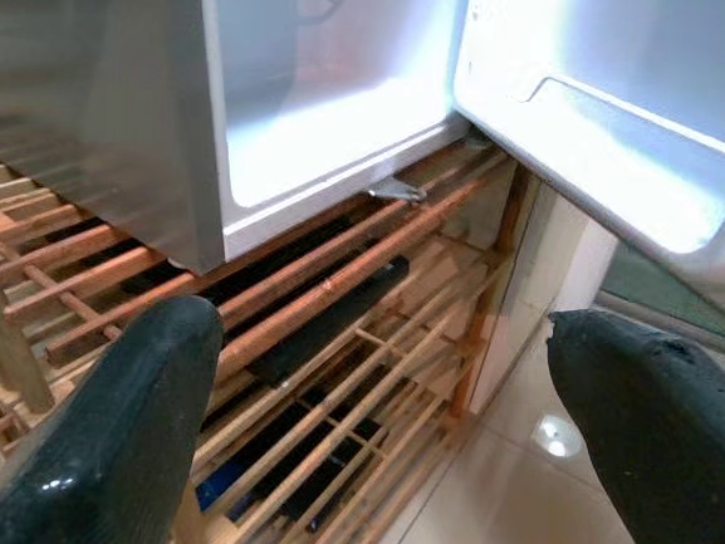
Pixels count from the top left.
From where this photo was taken, how far away is point (363,127) (mm)? Answer in JSON. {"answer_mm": 490}
Who's closer to the camera, point (219,67) or point (420,35)? Answer in JSON. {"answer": "point (219,67)"}
From point (621,163), how far is point (219,67) (mm)? Answer in JSON. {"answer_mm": 326}
